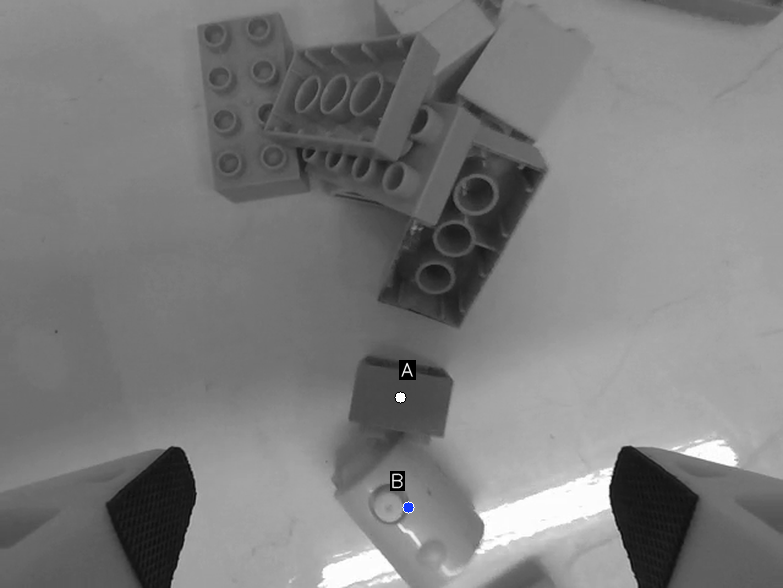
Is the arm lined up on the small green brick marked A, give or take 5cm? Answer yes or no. Yes.
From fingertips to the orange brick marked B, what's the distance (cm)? Approx. 7.0cm.
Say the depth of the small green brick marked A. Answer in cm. Approx. 15.5cm.
